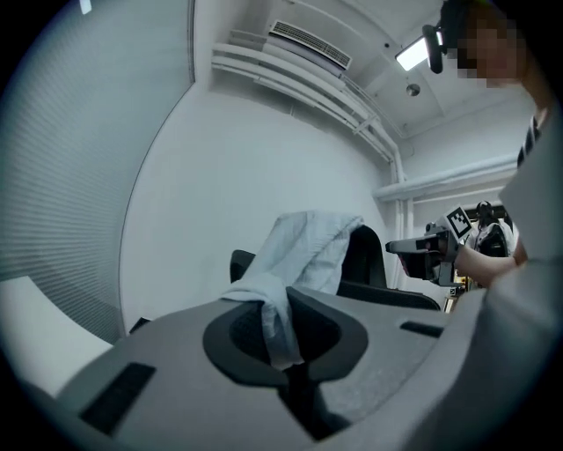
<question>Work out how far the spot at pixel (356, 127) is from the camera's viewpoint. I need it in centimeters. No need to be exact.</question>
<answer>about 154 cm</answer>
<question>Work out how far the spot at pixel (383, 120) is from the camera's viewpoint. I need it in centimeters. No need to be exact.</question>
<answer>about 160 cm</answer>
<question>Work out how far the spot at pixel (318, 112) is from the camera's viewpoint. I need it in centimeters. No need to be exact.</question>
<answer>about 175 cm</answer>
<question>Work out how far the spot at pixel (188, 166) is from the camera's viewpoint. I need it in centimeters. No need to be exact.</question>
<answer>about 102 cm</answer>
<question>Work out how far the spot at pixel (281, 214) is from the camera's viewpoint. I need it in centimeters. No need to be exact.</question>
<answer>about 133 cm</answer>
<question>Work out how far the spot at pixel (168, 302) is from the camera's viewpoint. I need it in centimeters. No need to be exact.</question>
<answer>about 83 cm</answer>
